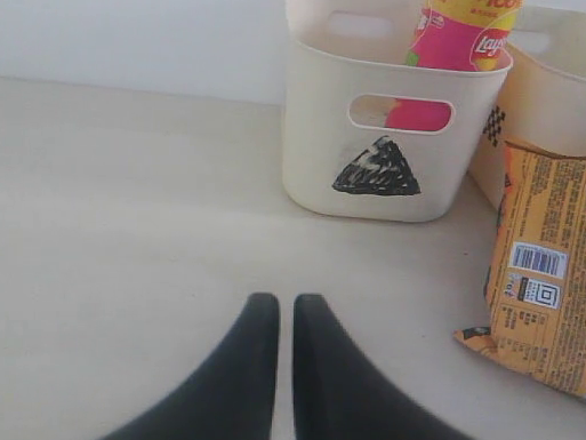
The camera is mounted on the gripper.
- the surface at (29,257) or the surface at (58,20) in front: The surface at (29,257)
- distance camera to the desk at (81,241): 409 millimetres
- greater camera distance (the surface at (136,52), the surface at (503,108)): The surface at (136,52)
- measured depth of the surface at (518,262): 321 millimetres
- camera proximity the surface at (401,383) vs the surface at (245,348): The surface at (245,348)
